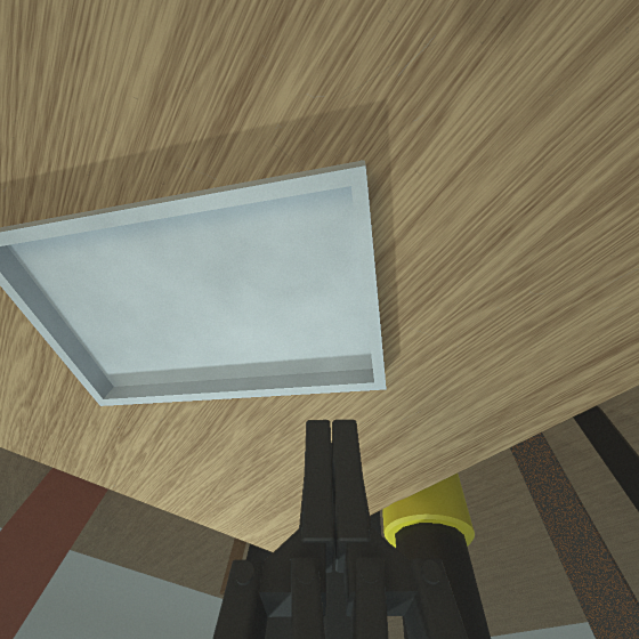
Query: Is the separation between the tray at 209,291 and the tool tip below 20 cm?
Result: Yes.
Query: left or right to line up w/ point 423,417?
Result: right
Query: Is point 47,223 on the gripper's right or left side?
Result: left
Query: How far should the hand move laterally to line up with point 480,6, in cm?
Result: 5.7 to the right
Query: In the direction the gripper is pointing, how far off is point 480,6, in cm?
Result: 9.1
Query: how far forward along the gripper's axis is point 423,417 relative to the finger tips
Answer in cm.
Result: 8.7
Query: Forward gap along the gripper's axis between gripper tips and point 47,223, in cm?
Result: 9.5
